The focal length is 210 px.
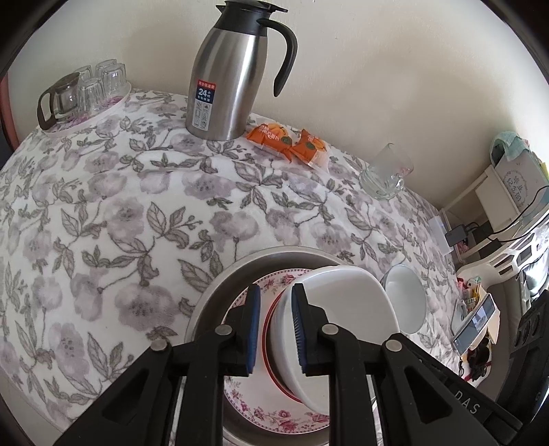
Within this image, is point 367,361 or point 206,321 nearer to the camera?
point 367,361

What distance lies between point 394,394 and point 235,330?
63mm

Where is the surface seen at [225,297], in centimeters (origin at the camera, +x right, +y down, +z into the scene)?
(-4.5, 5.8, 18.8)

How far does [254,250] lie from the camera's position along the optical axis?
28.2 cm

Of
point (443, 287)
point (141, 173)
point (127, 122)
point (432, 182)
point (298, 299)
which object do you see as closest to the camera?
point (298, 299)

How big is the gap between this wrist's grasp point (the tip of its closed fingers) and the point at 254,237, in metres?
0.167

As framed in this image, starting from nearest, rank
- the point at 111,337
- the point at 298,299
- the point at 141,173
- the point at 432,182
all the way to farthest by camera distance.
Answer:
the point at 298,299, the point at 111,337, the point at 141,173, the point at 432,182

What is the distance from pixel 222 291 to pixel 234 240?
0.335ft

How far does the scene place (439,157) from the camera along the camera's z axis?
469 millimetres

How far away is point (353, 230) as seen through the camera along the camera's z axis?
36.4 cm

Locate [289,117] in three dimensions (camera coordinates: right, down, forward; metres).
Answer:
(0.041, -0.304, 0.479)

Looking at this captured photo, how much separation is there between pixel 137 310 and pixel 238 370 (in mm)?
199

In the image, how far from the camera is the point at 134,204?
0.248m

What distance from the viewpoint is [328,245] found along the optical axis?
1.081 ft

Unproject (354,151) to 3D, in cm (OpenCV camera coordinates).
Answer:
(23.1, -24.0, 53.3)

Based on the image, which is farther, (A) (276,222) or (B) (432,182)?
(B) (432,182)

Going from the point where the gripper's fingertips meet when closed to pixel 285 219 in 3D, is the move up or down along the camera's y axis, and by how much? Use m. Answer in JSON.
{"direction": "up", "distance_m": 0.060}

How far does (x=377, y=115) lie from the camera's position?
428 mm

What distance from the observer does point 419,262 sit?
15.64 inches

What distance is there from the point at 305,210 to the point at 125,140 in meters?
0.363

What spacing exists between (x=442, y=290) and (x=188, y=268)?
1.832ft

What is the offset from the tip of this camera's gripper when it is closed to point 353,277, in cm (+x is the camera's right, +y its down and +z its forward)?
(6.3, -0.2, 2.5)

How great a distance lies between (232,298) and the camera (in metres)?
0.190

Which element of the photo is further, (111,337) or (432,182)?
(432,182)

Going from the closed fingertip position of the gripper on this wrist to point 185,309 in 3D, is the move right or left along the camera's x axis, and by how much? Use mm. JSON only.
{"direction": "left", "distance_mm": 101}

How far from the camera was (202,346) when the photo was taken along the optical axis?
6.4cm

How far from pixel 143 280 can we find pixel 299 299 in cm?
20.4
